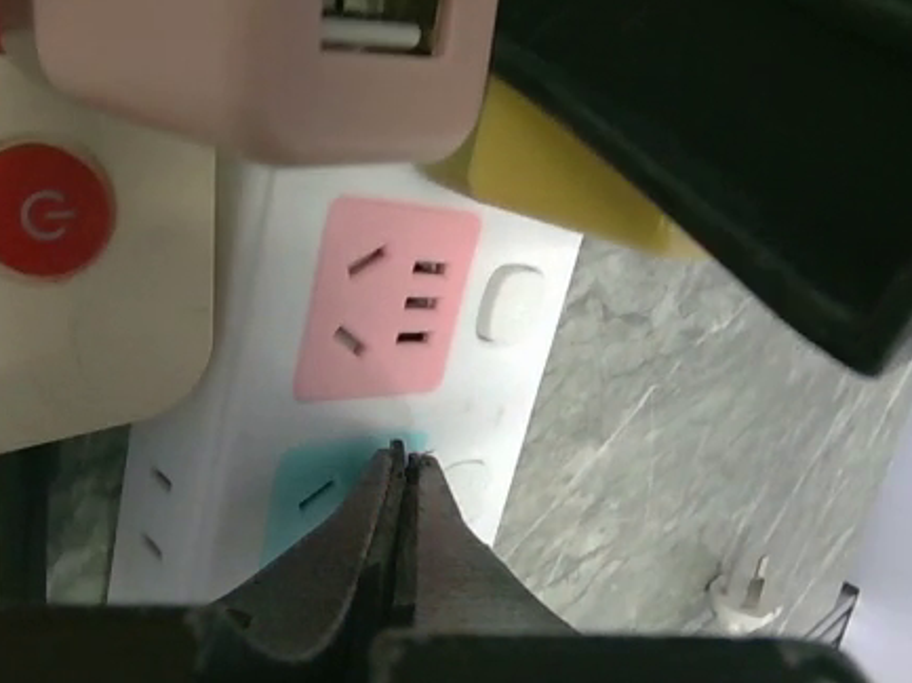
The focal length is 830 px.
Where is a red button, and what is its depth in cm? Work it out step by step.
Position in the image: (38, 207)
Endpoints: (10, 266), (67, 152)
Span in pixels = sqrt((67 - 10)^2 + (266 - 152)^2) = 127 px
True span ≈ 1.5 cm
Distance = focal length * true span / span in pixels = 830 * 1.5 / 127 = 9.8 cm
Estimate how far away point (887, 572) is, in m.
0.612
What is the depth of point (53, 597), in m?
0.150
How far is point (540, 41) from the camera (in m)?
0.097
